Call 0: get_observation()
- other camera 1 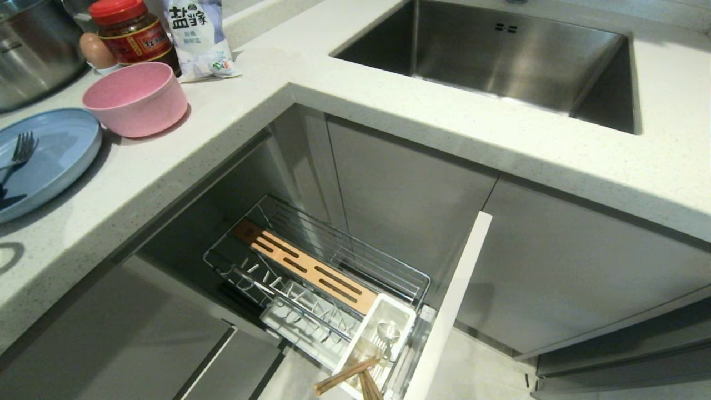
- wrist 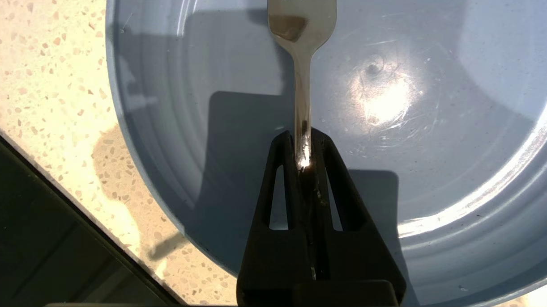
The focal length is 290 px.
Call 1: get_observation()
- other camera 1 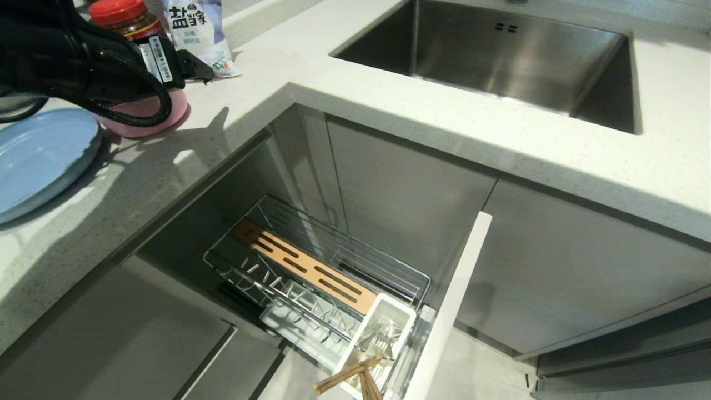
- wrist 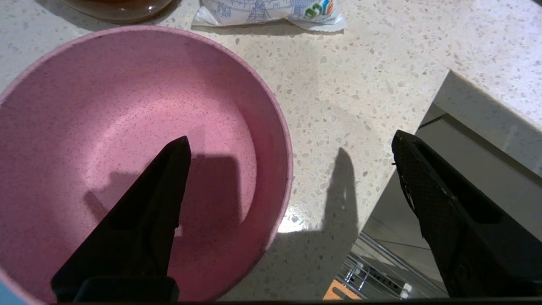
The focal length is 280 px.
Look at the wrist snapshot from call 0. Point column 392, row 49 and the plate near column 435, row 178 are 6 cm apart.
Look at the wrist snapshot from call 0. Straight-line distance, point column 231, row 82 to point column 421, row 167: 9 cm.
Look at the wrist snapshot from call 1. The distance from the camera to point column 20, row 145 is 12 cm.
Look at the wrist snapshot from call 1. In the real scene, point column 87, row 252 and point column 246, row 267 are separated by 6 cm, point to point.
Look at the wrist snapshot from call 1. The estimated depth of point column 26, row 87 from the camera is 11 cm.
